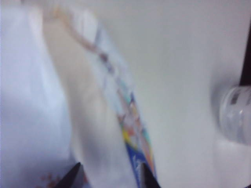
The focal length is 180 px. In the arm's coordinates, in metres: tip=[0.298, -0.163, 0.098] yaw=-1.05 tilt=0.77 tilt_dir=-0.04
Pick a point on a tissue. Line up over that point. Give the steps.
Tissue: pixel (86, 117)
Spot straight below the gripper: (80, 144)
Offset right in the image ≈ 0.004 m
Offset up in the image ≈ 0.024 m
Image right, in the arm's axes = (cos(yaw), sin(yaw)) = (cos(-1.05), sin(-1.05)) = (0.498, -0.867)
Image up, in the arm's axes = (-sin(yaw), cos(yaw)) = (0.867, 0.498)
Move = offset right * image right + offset up * image up = 0.004 * (0.498, -0.867) + 0.024 * (0.867, 0.498) = (0.023, 0.008) m
Goal = tip + move = (0.298, -0.163) + (0.023, 0.008) = (0.321, -0.155) m
Distance to move = sqrt(0.023^2 + 0.008^2) = 0.024 m
Lined up before the move (within 0.02 m)? 0.024 >= 0.02, so no
